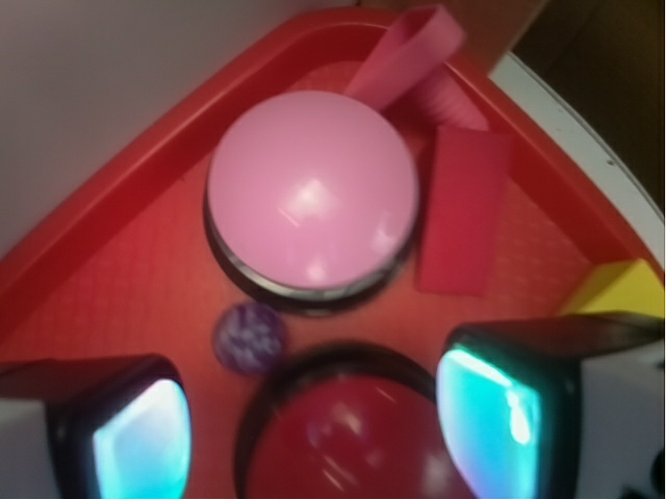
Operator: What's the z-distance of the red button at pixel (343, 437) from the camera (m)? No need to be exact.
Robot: About 0.11 m
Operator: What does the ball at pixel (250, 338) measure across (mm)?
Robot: About 27 mm
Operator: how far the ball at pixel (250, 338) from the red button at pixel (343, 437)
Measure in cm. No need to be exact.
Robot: About 5 cm
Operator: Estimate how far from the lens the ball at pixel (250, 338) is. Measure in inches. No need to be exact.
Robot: About 5 in
